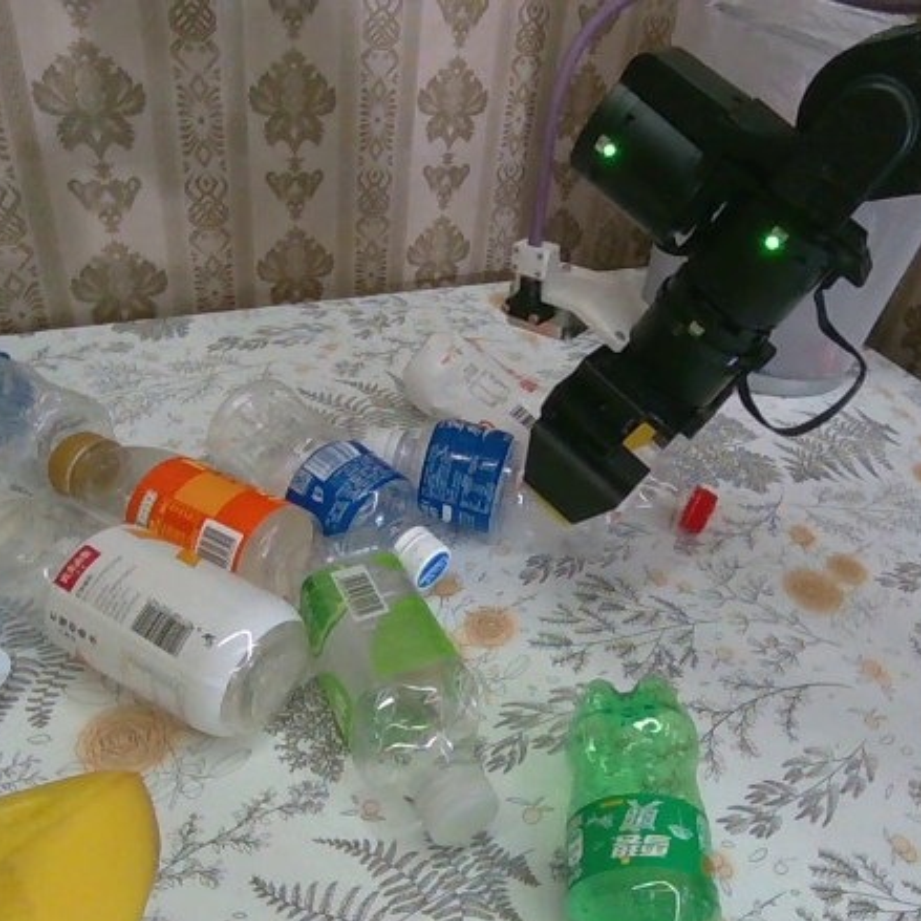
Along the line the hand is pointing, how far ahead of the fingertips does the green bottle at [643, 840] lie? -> That'd be 15.7 centimetres.
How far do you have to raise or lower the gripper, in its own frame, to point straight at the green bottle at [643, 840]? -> It's 18.1 centimetres down.
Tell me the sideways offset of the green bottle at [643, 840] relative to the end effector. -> 3.6 centimetres to the right.
